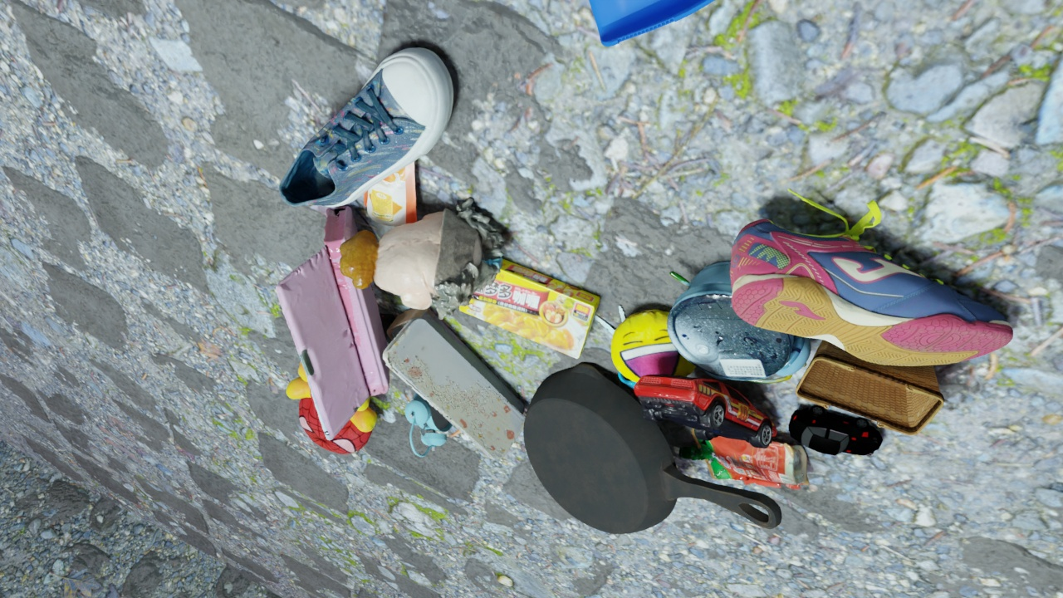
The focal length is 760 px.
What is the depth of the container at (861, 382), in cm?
70.0
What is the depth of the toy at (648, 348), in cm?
81.1
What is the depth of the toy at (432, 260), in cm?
80.6
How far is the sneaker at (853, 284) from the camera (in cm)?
63.1
